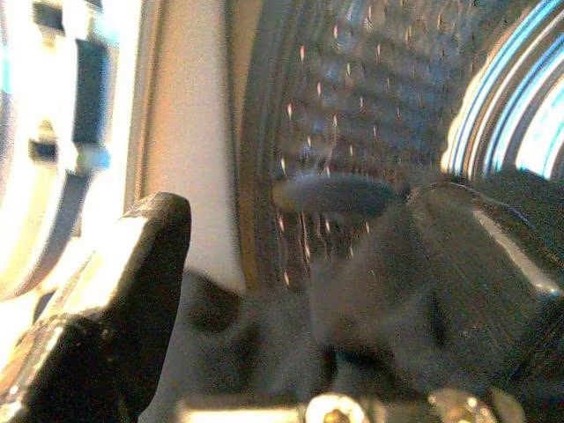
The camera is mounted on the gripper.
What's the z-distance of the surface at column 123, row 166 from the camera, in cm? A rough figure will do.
23 cm
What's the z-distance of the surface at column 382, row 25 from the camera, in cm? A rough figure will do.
39 cm
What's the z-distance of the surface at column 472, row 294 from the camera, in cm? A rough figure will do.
7 cm
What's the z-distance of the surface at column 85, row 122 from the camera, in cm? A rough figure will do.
23 cm
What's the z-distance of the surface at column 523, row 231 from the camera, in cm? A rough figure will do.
7 cm
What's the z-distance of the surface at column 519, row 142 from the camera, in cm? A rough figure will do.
52 cm
